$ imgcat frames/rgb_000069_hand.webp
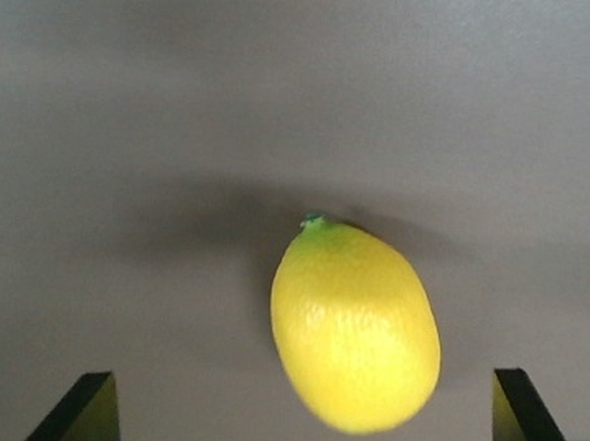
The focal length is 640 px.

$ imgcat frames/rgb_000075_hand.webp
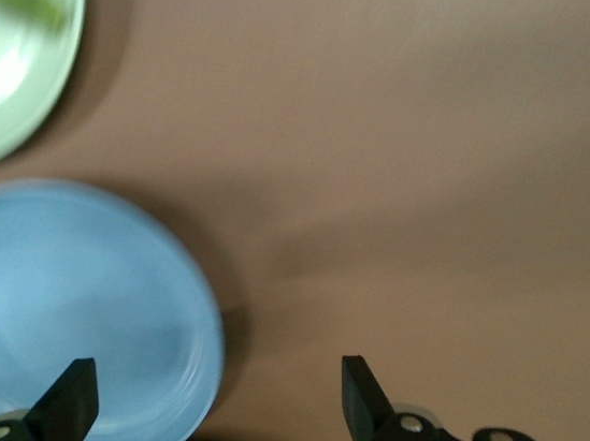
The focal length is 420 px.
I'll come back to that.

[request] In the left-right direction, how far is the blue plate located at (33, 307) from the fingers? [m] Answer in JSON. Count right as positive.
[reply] {"right_m": -0.134}
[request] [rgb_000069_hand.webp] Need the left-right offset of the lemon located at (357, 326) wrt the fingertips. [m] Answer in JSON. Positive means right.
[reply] {"right_m": 0.014}
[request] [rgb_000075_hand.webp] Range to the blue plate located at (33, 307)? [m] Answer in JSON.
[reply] {"estimate_m": 0.278}
